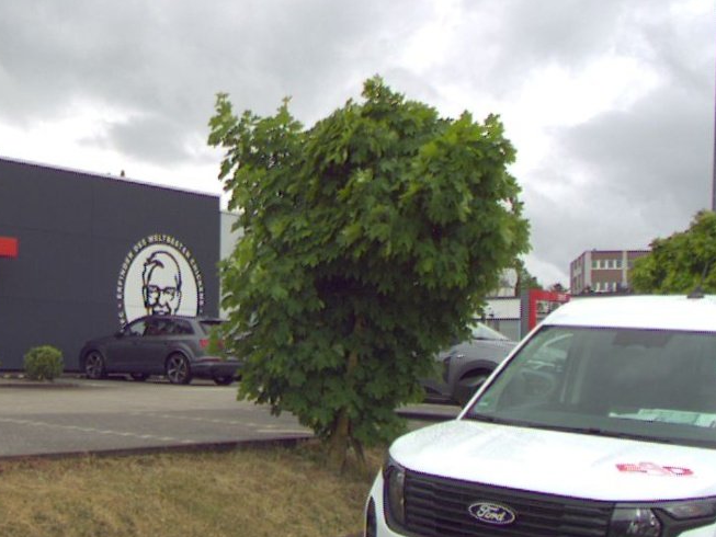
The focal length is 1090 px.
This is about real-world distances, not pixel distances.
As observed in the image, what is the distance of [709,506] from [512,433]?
964 mm

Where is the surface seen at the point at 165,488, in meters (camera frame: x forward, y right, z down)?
(7.55, -1.33, 1.49)

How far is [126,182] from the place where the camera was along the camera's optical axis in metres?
31.7

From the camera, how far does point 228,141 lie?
938 cm

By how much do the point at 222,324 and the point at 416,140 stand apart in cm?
207

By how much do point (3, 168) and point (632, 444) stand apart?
25.2 m

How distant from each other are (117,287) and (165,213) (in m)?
3.05

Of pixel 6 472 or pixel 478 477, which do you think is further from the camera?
pixel 6 472

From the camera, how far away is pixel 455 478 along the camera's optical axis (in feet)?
17.1

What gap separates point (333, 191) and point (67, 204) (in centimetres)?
2274

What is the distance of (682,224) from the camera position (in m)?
14.8

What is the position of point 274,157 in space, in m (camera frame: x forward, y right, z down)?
(9.30, -0.70, -0.89)

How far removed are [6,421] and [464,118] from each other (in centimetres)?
570

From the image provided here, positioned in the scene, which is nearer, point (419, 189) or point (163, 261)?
point (419, 189)

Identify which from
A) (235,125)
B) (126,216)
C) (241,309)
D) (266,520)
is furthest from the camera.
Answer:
(126,216)

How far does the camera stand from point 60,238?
96.9ft

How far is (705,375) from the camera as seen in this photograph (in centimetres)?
864

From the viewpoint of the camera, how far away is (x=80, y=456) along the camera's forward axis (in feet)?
24.8

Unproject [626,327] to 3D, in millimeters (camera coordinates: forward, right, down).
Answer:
(6403, 1385, 314)

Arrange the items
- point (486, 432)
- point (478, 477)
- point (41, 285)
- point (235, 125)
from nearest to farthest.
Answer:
point (478, 477), point (486, 432), point (235, 125), point (41, 285)

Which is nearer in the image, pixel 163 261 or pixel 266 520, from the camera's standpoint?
pixel 266 520

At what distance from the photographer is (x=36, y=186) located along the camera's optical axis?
94.9 ft

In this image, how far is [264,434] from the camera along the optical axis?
10.8m
